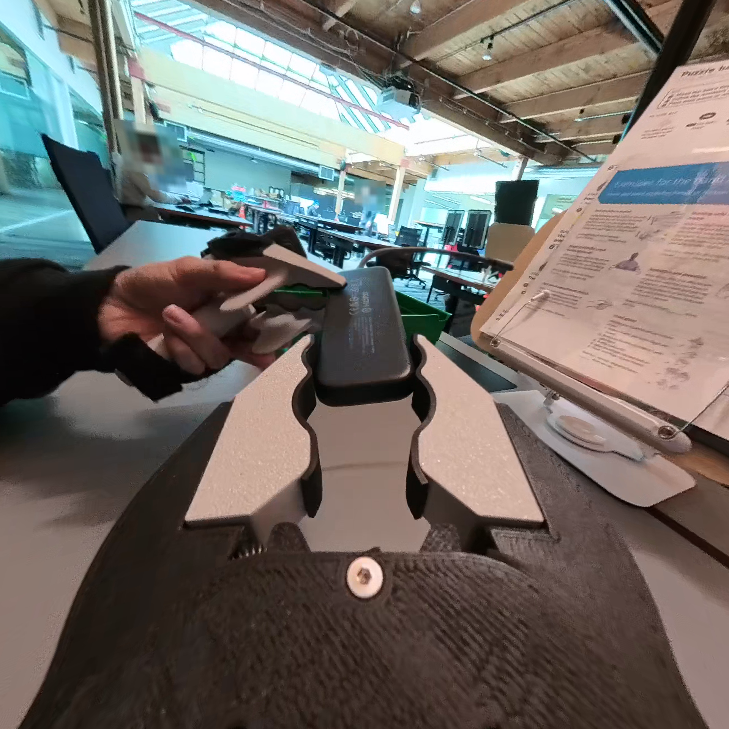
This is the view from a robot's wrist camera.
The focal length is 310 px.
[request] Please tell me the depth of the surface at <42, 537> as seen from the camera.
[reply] 19.3 centimeters.
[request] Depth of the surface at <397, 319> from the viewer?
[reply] 14.6 centimeters.
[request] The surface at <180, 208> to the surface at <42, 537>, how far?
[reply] 313.7 centimeters.
